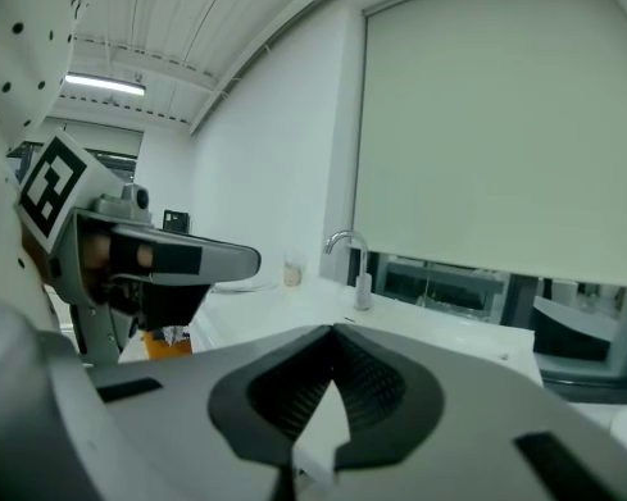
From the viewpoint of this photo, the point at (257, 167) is 120.7 cm away.
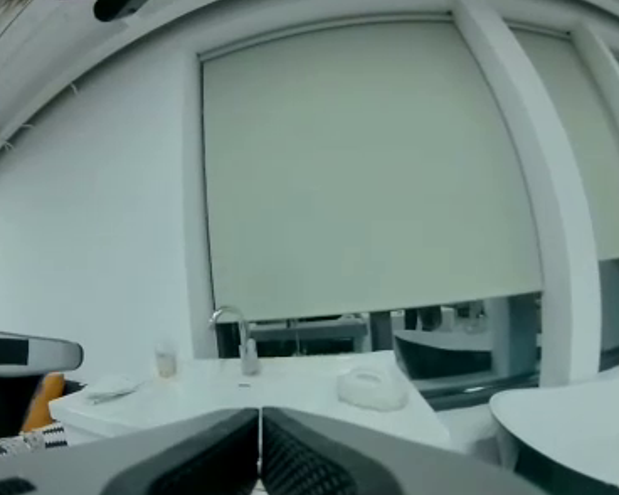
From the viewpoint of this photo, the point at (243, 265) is 76.6 cm away.
